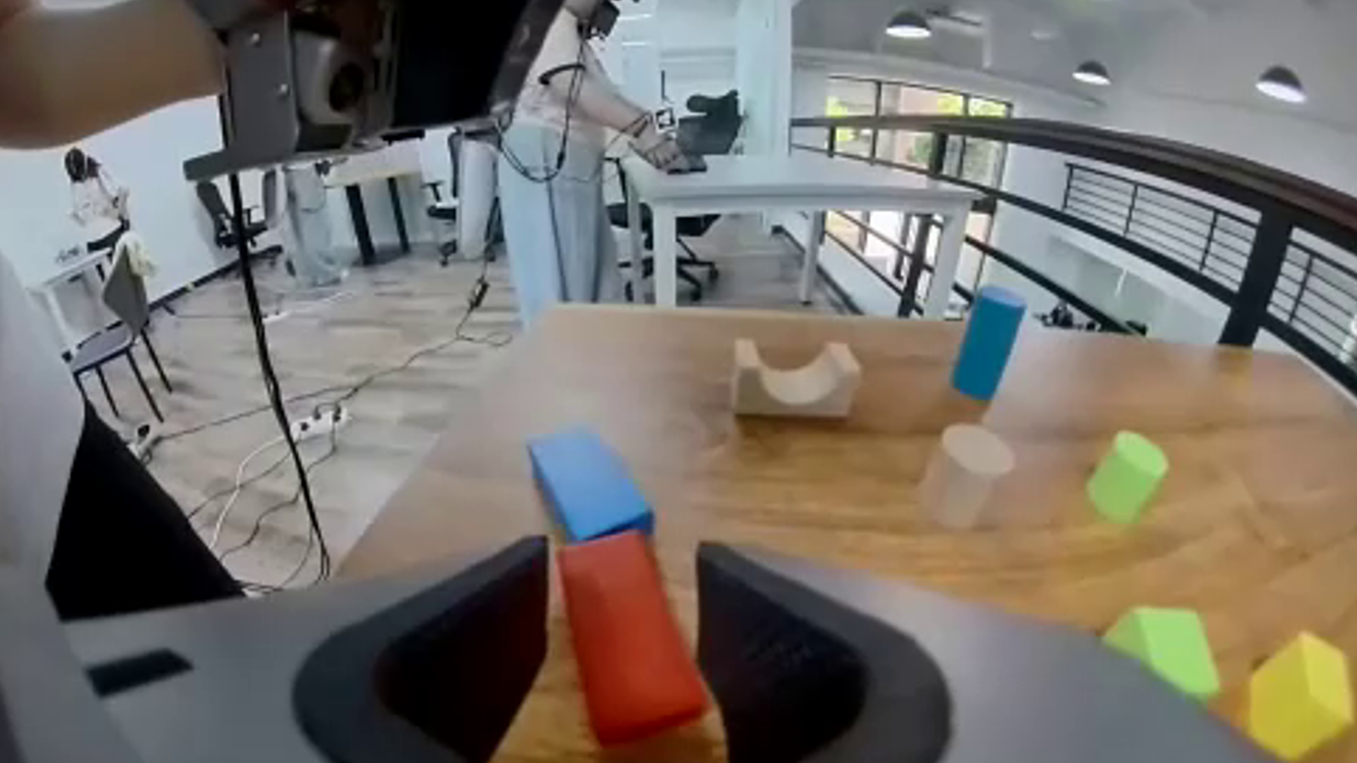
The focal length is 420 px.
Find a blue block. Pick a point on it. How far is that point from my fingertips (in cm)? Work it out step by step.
Where the fingertips would meet: at (595, 538), depth ≈ 10.7 cm
Blue block: at (592, 480), depth ≈ 16.0 cm
Forward = object depth - fingertip depth = 16.0 - 10.7 = 5.3 cm
Right of the fingertips ≈ -0.4 cm
Down from the fingertips ≈ 0.2 cm
Straight-line distance = √(forward² + right² + down²) = √(5.3² + (-0.4)² + 0.2²) = 5.3 cm
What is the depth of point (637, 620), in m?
0.102
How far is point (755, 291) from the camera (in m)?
2.431
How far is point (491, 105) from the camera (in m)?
0.152
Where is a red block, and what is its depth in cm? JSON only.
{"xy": [632, 637], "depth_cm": 9.7}
